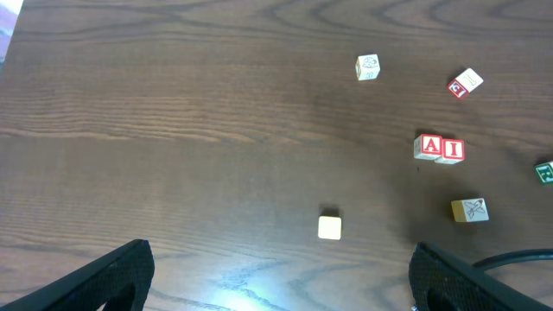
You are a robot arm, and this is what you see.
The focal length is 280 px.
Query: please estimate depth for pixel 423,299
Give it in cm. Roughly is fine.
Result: 9 centimeters
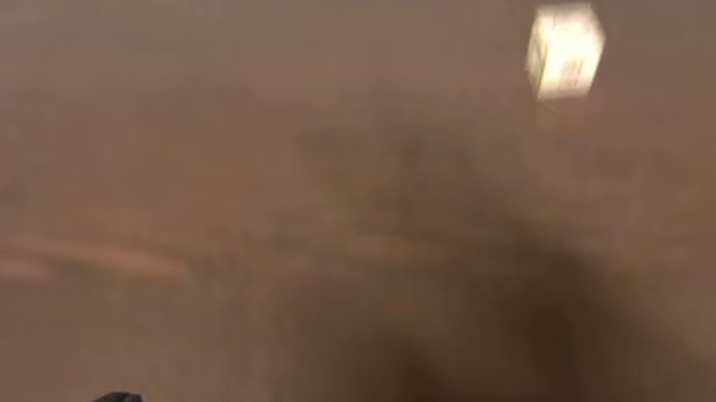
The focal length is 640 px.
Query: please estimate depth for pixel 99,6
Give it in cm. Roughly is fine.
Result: 41 centimeters
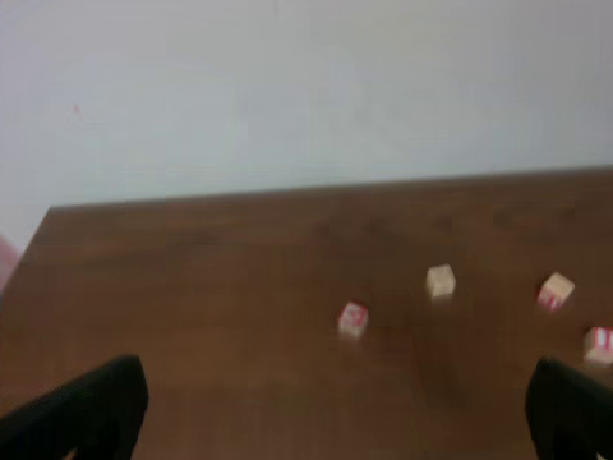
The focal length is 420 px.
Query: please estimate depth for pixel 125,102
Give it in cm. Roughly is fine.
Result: 69 centimeters
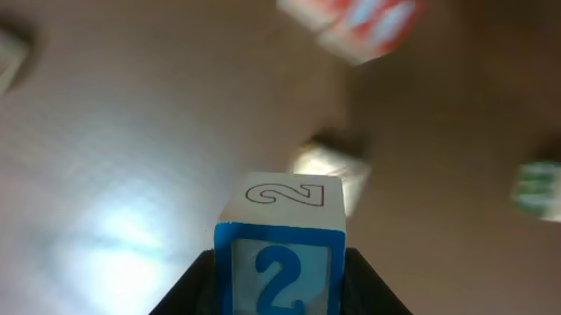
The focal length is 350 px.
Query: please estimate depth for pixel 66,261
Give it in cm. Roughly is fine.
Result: 22 centimeters
